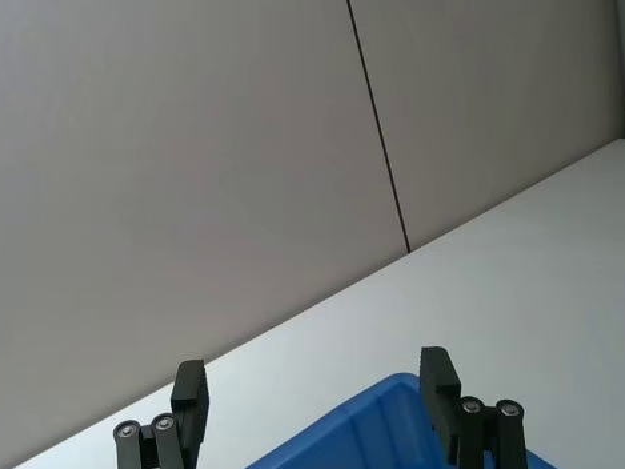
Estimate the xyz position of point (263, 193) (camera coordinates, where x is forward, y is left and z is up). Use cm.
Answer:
(56.5, 5.4, 4.4)

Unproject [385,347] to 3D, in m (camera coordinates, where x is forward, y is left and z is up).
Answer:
(0.517, -0.069, -0.107)

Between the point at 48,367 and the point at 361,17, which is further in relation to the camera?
the point at 361,17

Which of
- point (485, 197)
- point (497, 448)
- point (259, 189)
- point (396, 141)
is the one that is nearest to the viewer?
point (497, 448)

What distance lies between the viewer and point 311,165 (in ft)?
1.93

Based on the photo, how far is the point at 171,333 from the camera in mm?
547

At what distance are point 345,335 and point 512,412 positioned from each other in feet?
1.30

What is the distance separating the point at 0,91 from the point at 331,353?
38.4 centimetres

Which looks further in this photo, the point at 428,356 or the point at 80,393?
the point at 80,393

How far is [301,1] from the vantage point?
21.28 inches

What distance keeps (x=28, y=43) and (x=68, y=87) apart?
48mm

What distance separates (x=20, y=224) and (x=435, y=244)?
47.2 cm

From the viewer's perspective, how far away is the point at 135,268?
0.51 metres

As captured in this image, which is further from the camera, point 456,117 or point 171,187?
point 456,117

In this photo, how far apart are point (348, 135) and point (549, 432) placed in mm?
356

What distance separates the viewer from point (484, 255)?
62.3 centimetres

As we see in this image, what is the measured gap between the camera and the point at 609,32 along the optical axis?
2.546 feet

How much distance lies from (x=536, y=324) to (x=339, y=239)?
0.758 ft

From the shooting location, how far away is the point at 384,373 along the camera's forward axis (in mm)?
481

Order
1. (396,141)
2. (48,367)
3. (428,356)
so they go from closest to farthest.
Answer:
(428,356) → (48,367) → (396,141)

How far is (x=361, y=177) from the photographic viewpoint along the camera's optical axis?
2.046ft

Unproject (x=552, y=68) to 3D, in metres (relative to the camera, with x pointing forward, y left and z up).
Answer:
(0.736, -0.337, 0.234)

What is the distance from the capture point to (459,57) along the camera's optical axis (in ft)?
2.15
